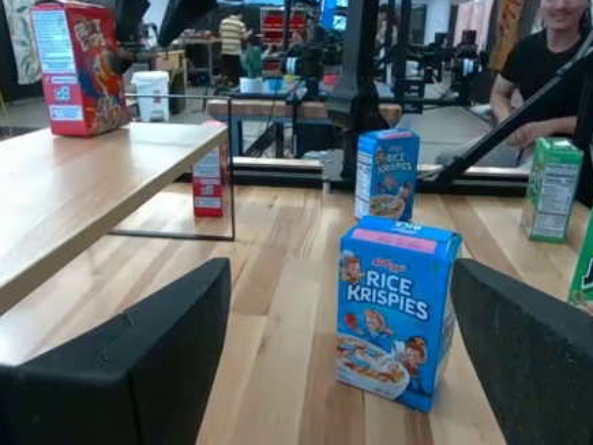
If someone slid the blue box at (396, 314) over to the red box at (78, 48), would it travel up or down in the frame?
up
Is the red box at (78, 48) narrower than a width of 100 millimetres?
yes
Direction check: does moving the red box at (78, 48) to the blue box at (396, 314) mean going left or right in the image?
right
